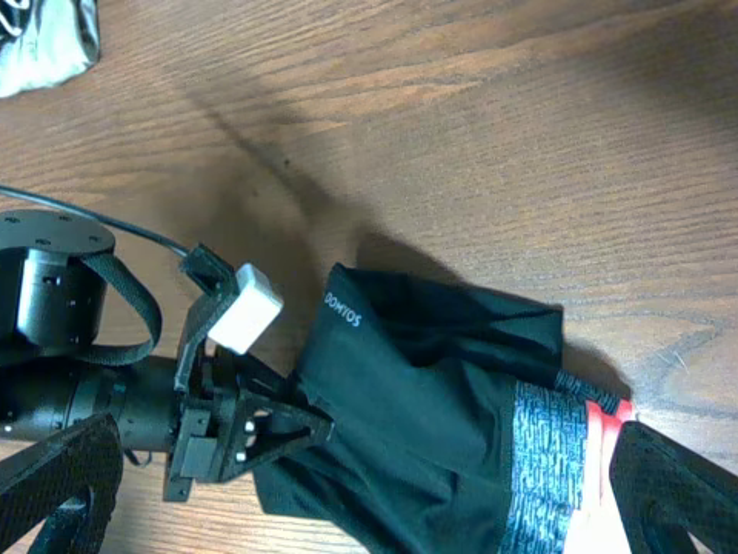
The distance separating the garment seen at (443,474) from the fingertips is 23.4cm.
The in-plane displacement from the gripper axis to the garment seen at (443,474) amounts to 4.7cm right and 16.8cm down.
